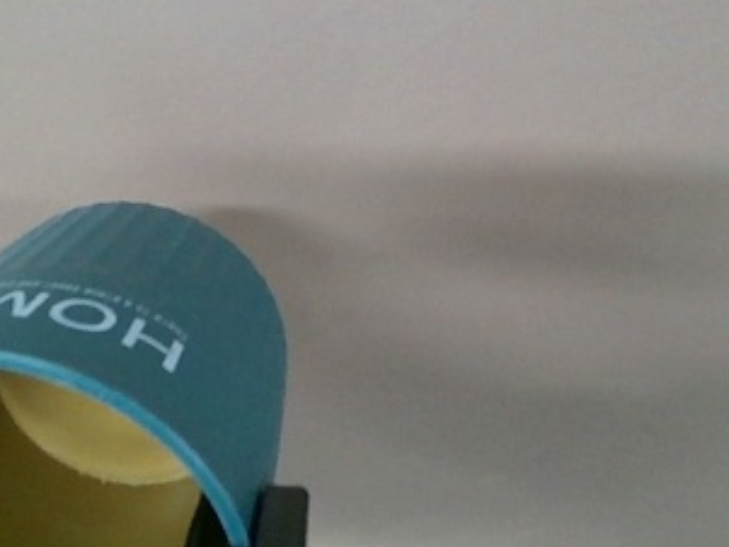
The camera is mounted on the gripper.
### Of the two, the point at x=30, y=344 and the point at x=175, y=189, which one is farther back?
The point at x=175, y=189.

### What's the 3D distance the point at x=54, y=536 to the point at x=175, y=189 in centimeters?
10.6 centimetres.

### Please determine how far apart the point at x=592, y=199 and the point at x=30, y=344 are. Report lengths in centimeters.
17.7 centimetres.

